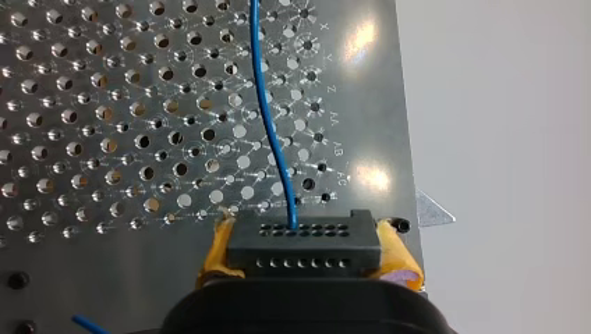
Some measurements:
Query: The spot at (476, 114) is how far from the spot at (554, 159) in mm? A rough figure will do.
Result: 70 millimetres
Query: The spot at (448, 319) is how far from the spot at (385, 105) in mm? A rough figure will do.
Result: 166 millimetres
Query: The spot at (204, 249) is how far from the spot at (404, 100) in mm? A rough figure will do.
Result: 164 millimetres
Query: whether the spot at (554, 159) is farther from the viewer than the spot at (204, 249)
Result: Yes
